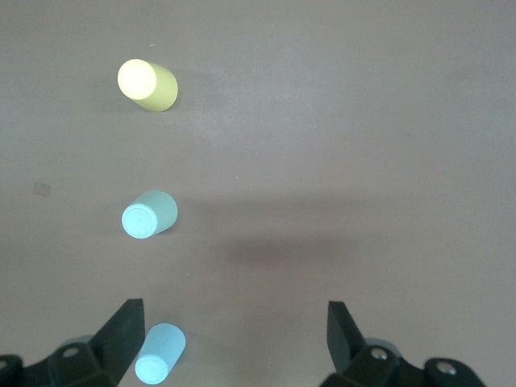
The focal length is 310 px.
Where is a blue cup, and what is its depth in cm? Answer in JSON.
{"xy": [151, 214], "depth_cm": 47.8}
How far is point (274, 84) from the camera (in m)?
0.52
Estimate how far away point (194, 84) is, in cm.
52.6
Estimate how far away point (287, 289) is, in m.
0.58
